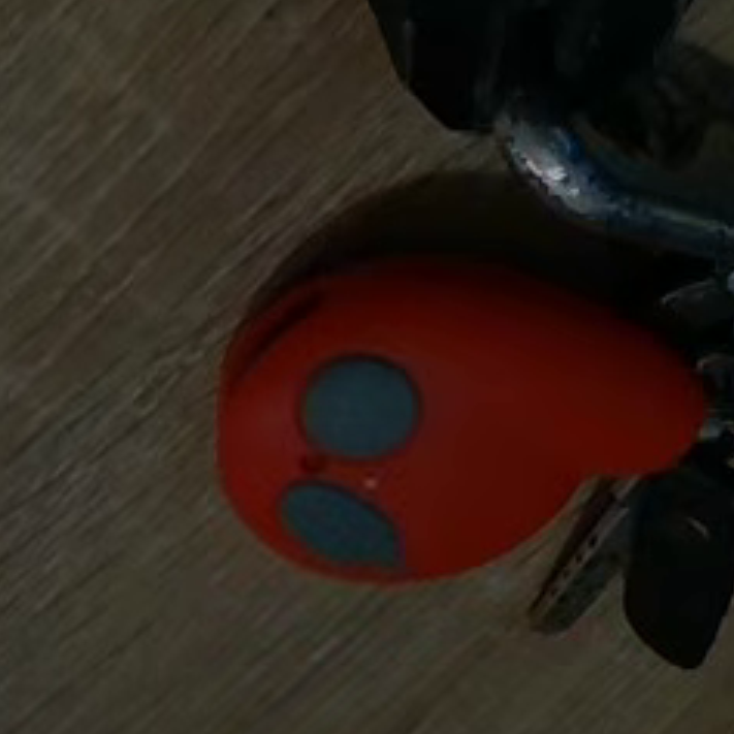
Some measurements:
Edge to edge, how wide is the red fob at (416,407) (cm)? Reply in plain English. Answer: The true width of the red fob at (416,407) is 4 centimeters.
